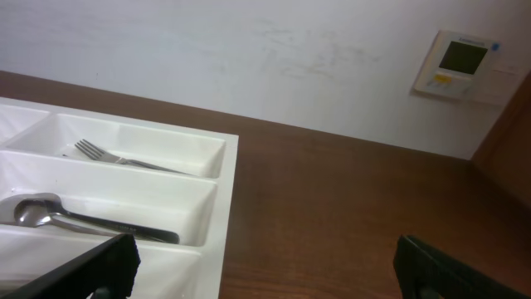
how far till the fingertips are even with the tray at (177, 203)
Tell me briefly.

Around 193 millimetres to go.

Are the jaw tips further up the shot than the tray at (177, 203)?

No.

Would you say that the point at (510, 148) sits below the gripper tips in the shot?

No.

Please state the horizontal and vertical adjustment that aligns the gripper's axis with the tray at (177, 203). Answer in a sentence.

Go 103 millimetres to the left and 122 millimetres down.

